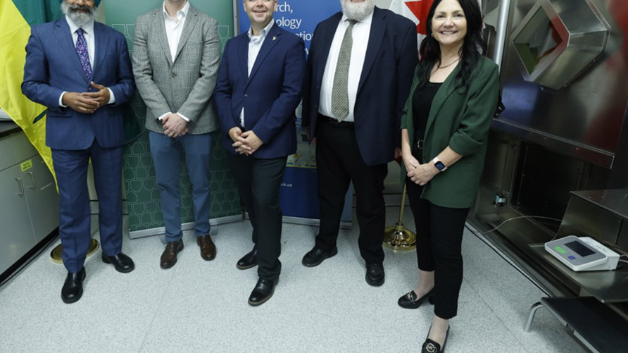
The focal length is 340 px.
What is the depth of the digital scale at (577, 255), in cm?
153.9
